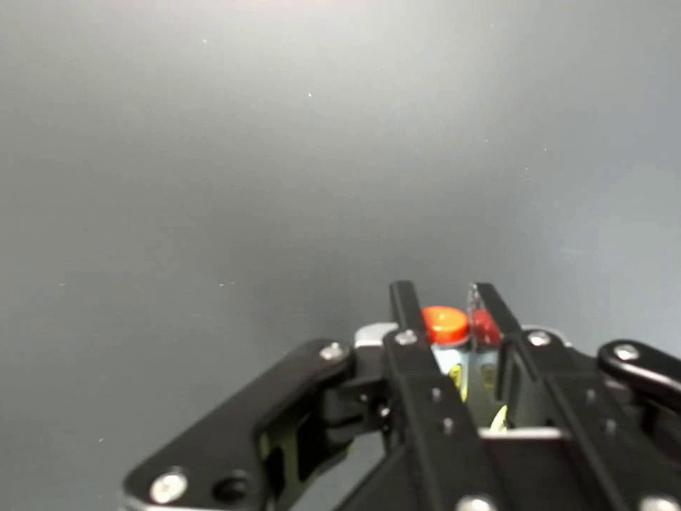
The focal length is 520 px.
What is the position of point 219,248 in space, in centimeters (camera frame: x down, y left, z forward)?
(-0.5, 7.8, 33.8)

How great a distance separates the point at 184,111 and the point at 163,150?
0.028m

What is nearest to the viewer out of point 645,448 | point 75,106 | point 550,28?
point 645,448

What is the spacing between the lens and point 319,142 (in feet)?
1.045

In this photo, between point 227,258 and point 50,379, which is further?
point 50,379

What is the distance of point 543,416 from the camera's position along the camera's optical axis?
0.105 meters

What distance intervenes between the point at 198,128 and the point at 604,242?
0.840 ft

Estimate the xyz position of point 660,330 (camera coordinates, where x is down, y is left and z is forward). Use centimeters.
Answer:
(4.5, -19.1, 30.6)

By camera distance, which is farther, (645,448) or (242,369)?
(242,369)

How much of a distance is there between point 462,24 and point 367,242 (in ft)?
0.450

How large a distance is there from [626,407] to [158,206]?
0.968 feet

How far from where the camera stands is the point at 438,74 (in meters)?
0.302

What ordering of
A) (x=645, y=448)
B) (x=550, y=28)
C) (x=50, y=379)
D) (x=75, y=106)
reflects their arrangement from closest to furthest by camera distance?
(x=645, y=448)
(x=550, y=28)
(x=75, y=106)
(x=50, y=379)

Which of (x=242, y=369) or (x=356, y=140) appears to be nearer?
(x=356, y=140)

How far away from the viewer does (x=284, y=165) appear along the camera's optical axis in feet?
1.062

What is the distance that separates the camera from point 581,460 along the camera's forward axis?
8.3 centimetres

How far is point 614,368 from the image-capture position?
0.116 metres

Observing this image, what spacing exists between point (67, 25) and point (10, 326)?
0.675 feet

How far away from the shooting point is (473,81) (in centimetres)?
30.0

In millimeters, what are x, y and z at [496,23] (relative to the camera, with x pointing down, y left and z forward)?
(-132, -89, 294)

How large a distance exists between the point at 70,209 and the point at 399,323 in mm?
288

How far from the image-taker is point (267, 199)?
0.328m

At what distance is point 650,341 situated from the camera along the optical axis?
1.010ft
